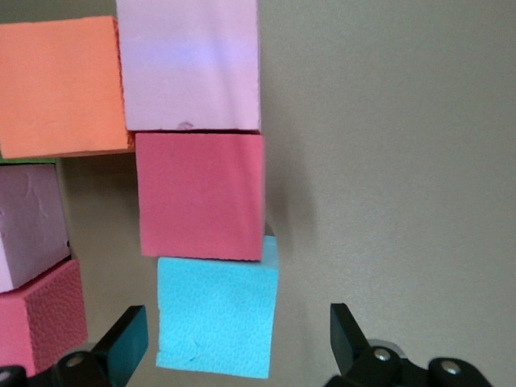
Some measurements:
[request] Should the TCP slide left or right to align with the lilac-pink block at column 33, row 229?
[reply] Left
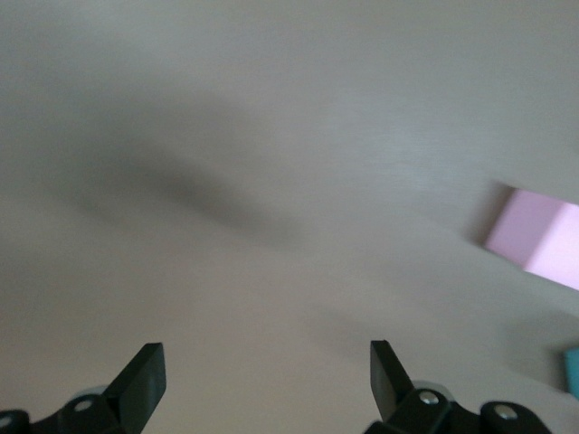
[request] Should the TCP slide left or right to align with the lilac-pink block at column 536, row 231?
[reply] Right
